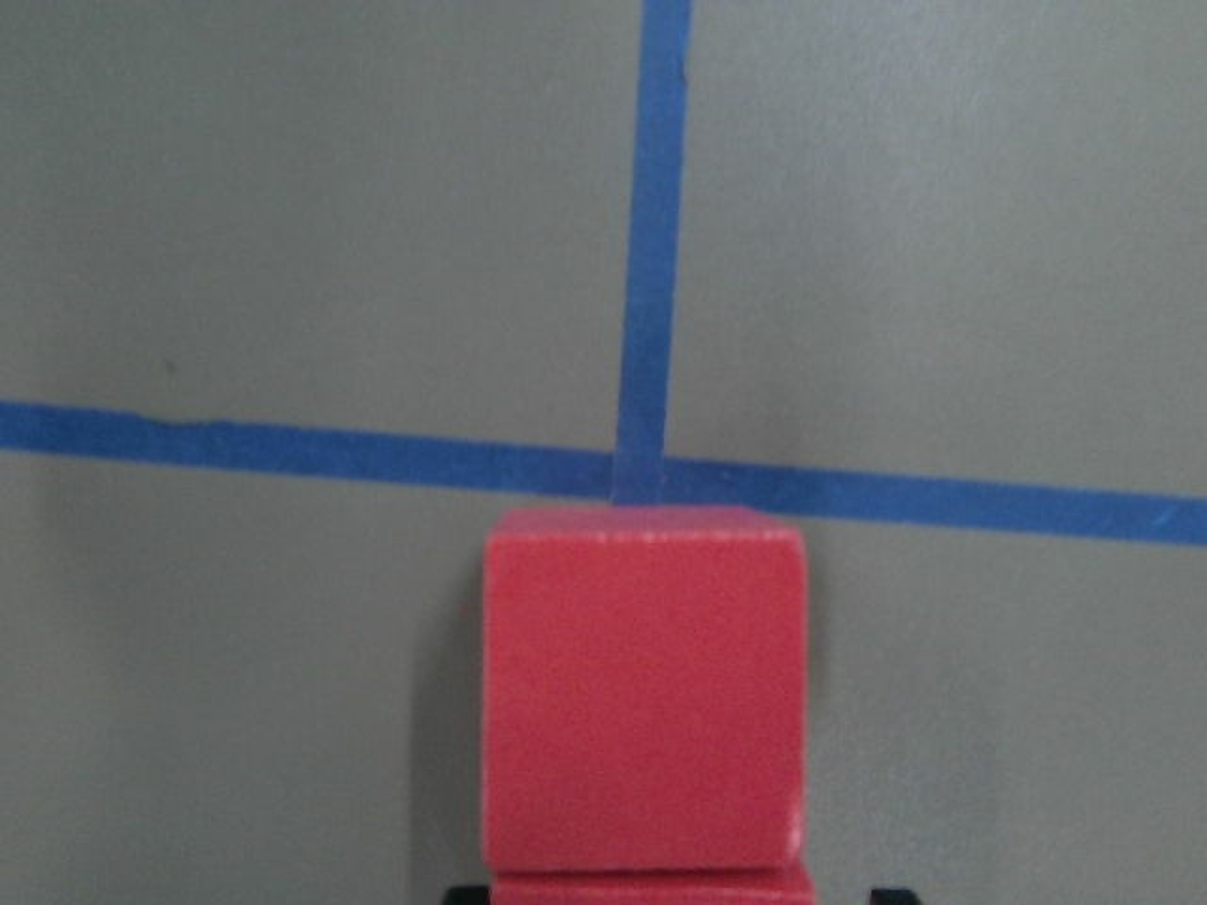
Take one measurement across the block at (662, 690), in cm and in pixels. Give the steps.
True size: about 5.1 cm
Opposite edges: (485, 690), (804, 690)
Apparent size = 804 - 485 = 319 px
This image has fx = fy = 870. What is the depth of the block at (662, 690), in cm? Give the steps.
Depth = focal length * true size / apparent size = 870 * 5.1 / 319 = 13.9 cm
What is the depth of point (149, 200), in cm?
18.5
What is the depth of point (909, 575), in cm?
18.7
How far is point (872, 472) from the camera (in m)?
0.187
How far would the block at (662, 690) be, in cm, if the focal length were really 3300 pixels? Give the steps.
Depth = focal length * true size / apparent size = 3300 * 5.1 / 319 = 52.8 cm
